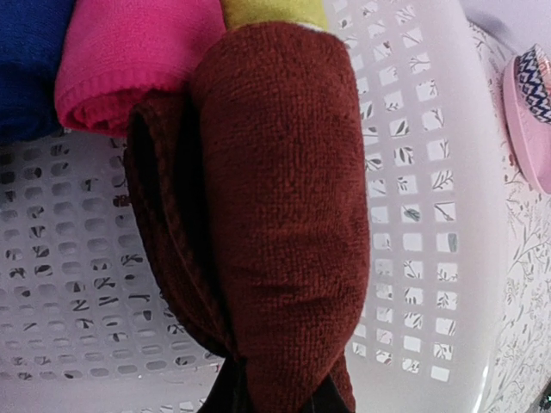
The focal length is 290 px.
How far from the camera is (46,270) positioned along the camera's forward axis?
0.112 meters

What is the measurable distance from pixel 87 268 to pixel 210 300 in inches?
3.71

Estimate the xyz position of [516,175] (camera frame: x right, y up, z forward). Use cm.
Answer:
(30.1, 3.3, 27.7)

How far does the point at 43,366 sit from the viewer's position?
0.106 metres

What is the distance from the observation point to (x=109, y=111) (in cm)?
7.5

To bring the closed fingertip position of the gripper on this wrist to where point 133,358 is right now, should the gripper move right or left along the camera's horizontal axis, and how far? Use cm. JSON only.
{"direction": "left", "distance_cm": 7.2}

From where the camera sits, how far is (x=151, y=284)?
0.432 feet

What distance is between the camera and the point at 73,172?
4.66 inches

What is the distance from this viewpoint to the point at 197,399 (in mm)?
140

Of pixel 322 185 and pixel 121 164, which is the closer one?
pixel 322 185

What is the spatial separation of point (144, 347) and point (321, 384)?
0.112 m

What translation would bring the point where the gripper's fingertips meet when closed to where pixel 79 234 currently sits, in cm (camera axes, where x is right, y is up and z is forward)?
(-9.3, 3.6, 2.6)

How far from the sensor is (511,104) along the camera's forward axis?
0.250 meters

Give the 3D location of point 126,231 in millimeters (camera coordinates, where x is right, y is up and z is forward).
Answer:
(-70, -14, 128)

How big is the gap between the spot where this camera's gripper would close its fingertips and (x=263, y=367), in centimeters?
4.3

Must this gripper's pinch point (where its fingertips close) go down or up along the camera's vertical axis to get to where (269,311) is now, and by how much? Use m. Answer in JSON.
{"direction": "up", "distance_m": 0.031}

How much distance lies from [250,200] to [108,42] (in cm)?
5.7

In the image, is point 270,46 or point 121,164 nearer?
point 270,46

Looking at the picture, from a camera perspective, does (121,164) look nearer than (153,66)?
No

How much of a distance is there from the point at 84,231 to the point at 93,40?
0.303 feet

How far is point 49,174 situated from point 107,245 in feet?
0.151

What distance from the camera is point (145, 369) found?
0.127 m

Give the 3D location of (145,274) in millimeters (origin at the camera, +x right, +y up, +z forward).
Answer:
(-62, -35, 131)

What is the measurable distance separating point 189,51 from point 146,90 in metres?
0.016

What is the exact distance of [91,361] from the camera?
0.117 m
